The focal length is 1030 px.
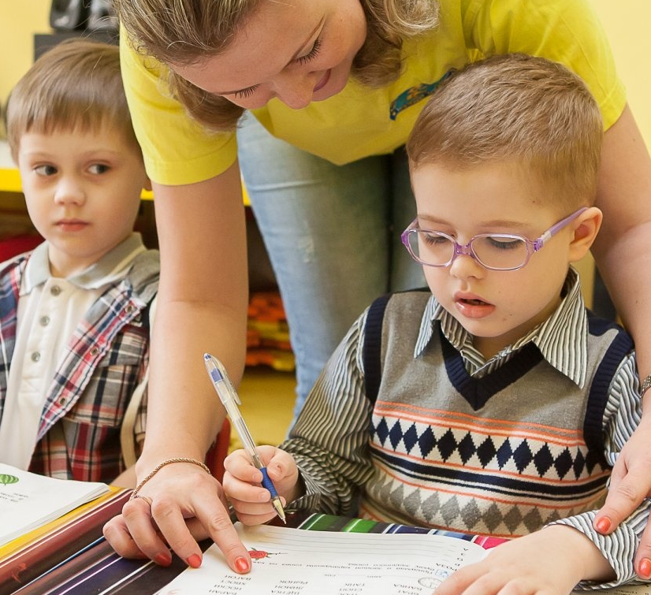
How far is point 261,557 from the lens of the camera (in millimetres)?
805

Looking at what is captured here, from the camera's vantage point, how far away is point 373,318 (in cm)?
107

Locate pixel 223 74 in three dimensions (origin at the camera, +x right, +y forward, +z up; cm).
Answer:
(-9, 86, 19)

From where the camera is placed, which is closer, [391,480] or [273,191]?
[391,480]

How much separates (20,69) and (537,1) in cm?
183

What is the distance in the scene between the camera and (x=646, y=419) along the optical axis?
2.86 feet

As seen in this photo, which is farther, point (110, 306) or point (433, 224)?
point (110, 306)

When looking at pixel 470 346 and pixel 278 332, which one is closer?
pixel 470 346

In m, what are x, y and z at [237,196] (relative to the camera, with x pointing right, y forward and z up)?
(-0.10, 1.13, 0.11)

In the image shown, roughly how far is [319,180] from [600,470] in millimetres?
539

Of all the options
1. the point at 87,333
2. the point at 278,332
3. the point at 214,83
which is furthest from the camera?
the point at 278,332

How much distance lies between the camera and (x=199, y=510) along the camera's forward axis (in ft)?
2.70

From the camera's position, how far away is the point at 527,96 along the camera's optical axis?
3.07 ft

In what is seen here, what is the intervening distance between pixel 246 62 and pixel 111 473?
0.65 m

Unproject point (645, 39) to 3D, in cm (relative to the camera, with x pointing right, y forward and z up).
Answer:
(63, 199, 51)

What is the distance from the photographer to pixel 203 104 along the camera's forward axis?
3.32 ft

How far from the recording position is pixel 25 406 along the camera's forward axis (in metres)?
1.33

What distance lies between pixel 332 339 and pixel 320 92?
51 centimetres

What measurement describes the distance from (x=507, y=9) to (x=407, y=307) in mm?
318

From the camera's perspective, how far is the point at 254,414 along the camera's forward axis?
209 cm

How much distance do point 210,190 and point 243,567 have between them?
0.45 metres

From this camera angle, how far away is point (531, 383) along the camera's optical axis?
38.8 inches

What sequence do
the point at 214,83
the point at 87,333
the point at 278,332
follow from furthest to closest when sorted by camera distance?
1. the point at 278,332
2. the point at 87,333
3. the point at 214,83
